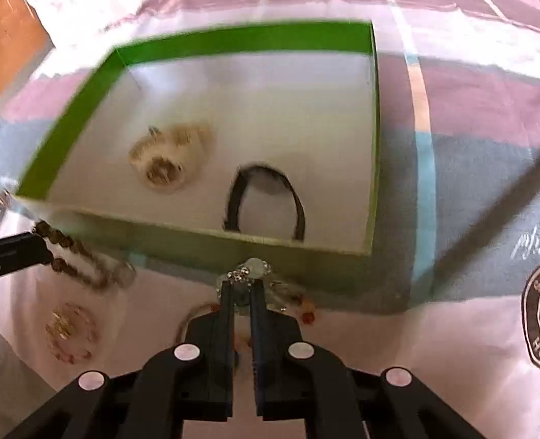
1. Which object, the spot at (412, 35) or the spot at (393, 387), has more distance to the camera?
spot at (412, 35)
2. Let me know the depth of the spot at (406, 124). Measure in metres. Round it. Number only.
0.25
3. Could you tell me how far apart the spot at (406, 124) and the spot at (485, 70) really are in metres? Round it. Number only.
0.15
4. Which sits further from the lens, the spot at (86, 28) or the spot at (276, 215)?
spot at (86, 28)
